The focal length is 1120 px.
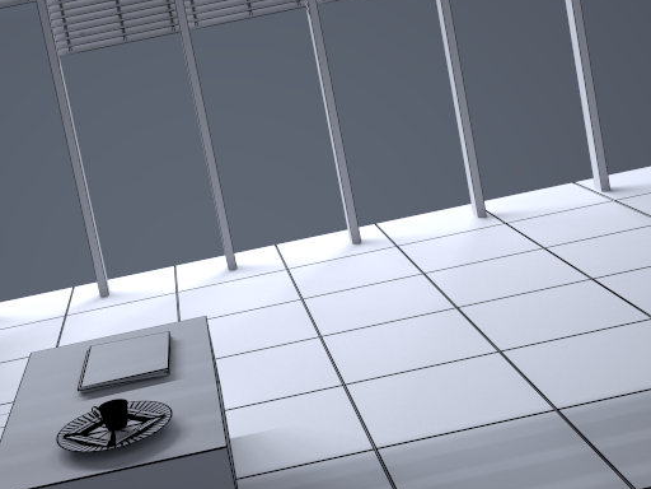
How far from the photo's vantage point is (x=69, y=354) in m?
3.94

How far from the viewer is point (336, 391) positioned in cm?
426

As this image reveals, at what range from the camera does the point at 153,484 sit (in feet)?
9.68

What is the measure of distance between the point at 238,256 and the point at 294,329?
154 centimetres

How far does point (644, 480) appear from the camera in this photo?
3.26 metres

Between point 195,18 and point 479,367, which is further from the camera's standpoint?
point 195,18

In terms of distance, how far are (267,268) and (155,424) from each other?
3.06 m

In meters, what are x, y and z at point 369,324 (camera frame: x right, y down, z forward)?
(0.18, 0.34, 4.95)

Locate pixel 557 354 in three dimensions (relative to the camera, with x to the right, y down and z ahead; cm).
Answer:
(84, 39, 425)

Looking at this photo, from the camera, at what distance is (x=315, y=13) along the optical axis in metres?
6.02

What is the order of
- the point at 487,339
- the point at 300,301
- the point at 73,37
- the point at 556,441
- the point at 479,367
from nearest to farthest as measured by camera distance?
the point at 556,441, the point at 479,367, the point at 487,339, the point at 300,301, the point at 73,37

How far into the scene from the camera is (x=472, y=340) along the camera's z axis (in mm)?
4539

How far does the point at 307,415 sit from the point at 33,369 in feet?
3.21

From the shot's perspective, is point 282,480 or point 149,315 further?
point 149,315

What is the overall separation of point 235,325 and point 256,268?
0.97 metres

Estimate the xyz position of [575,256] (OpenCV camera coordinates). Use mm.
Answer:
(1155, 47, 5381)

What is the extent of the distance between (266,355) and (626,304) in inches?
57.7

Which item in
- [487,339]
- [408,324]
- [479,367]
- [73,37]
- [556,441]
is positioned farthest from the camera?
[73,37]

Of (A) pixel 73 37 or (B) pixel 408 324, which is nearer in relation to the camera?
(B) pixel 408 324

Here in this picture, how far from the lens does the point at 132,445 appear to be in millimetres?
3068

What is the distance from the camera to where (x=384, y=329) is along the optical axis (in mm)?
4848

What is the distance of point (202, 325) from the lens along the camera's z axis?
4.01 meters

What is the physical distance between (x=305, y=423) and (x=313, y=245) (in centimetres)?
252
